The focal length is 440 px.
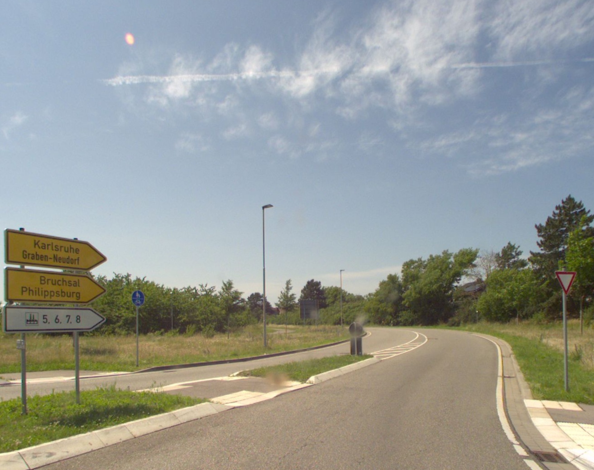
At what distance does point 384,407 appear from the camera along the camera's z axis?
7926 millimetres

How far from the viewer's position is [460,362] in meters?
16.9

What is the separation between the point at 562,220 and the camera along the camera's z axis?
167ft

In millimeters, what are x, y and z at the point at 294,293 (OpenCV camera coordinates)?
(-407, 5601, 42332)

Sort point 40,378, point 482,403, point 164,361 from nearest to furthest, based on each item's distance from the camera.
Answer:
point 482,403 → point 40,378 → point 164,361

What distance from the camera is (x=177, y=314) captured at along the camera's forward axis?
55.2 m

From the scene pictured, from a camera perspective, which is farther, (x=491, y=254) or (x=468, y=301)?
(x=468, y=301)

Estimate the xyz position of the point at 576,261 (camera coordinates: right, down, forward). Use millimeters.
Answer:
(16938, 1776, 28200)

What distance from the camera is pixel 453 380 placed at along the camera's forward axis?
39.1 ft

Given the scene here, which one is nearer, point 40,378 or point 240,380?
point 240,380

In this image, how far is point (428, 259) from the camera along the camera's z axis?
77.4m

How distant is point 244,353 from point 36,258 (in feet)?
53.3

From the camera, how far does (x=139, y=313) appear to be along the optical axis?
51.7 meters

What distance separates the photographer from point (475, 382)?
1148cm

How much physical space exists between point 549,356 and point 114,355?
1748cm

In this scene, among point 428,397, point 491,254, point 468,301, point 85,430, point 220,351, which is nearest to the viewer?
point 85,430

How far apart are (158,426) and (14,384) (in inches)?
321

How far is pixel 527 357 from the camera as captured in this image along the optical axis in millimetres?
17262

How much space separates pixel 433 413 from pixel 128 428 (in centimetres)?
510

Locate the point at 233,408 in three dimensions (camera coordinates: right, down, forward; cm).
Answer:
(-116, 307, 745)

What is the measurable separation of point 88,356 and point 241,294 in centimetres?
1403

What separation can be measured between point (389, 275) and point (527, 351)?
59733 millimetres

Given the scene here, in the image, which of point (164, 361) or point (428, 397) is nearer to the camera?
point (428, 397)
